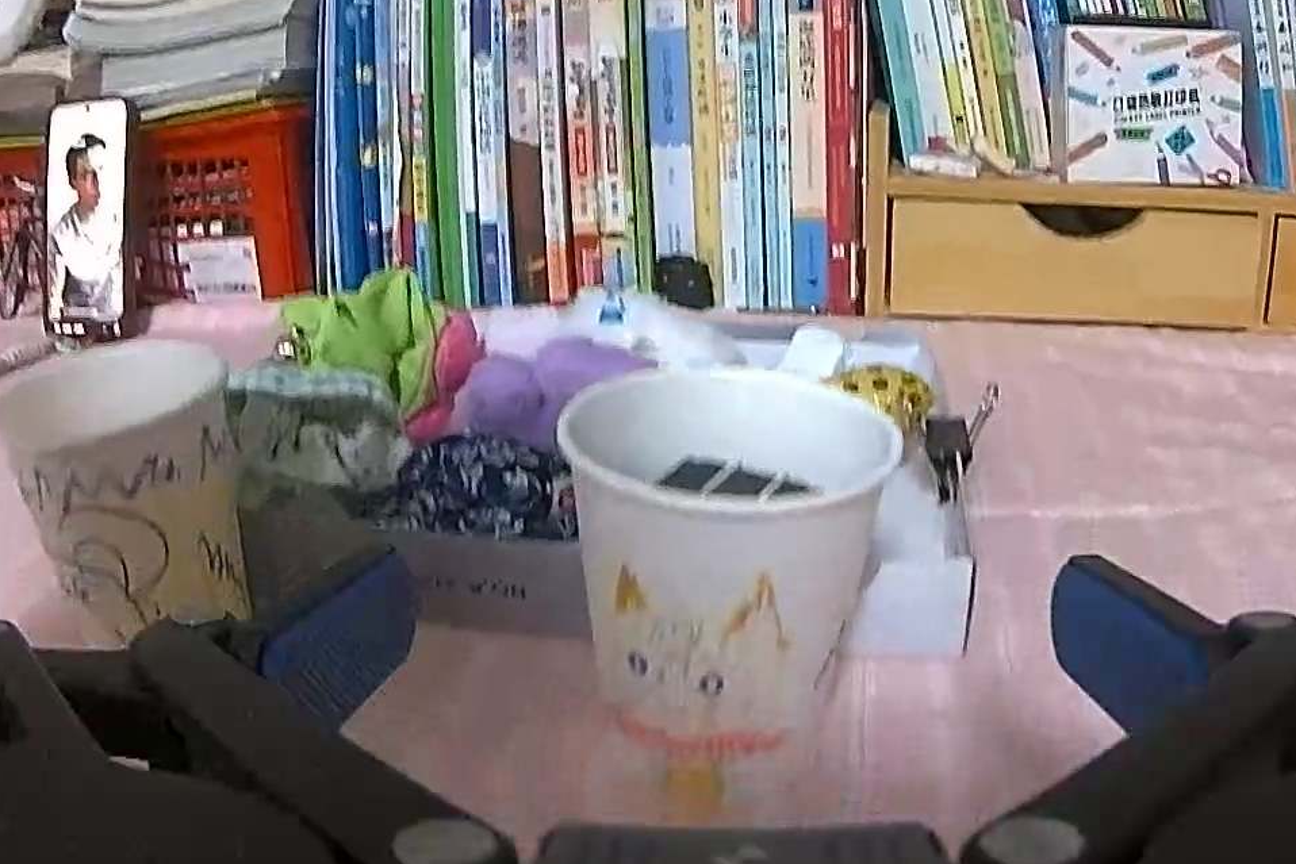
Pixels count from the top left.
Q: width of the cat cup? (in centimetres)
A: 6.4 centimeters
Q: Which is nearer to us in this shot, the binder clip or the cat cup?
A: the cat cup
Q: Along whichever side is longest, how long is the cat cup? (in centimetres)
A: 9.4 centimeters
